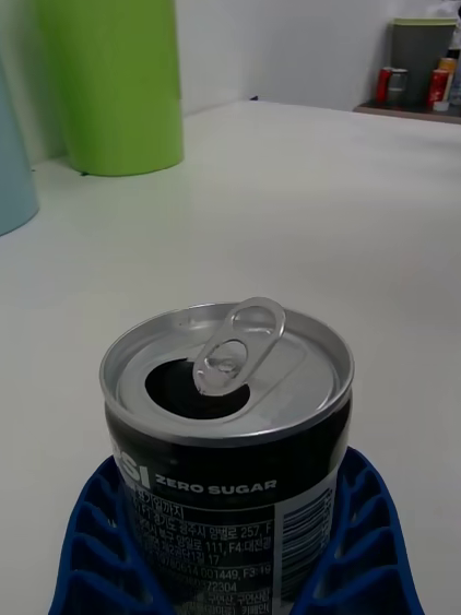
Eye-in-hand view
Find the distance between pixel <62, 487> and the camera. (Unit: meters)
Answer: Pixel <62, 487> sits about 0.185 m away.
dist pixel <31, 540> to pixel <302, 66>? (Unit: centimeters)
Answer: They're about 114.7 cm apart.
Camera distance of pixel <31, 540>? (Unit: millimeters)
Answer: 167 mm, roughly.
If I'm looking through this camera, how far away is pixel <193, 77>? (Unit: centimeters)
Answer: Somewhere near 76.4 cm.
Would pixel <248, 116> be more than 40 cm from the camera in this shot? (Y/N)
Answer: Y
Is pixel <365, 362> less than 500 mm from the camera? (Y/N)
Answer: Y
